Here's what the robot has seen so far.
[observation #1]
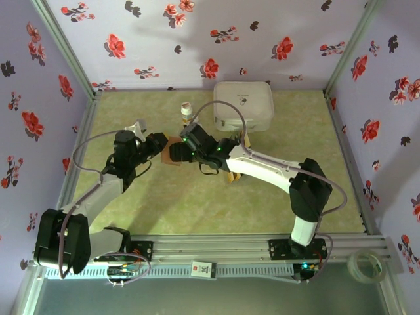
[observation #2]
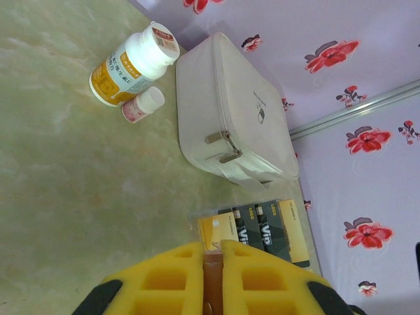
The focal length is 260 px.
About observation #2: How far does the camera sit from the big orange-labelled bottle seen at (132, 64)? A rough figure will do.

~26 centimetres

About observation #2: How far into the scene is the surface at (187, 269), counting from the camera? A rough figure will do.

~7 centimetres

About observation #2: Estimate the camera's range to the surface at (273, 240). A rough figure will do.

~36 centimetres

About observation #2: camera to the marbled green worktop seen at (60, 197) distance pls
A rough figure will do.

~23 centimetres

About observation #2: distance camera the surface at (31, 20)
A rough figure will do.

~27 centimetres

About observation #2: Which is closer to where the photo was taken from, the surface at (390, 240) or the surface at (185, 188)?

the surface at (185, 188)

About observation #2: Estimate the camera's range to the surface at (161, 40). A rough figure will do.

~25 centimetres

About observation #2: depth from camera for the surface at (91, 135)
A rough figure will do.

~28 centimetres

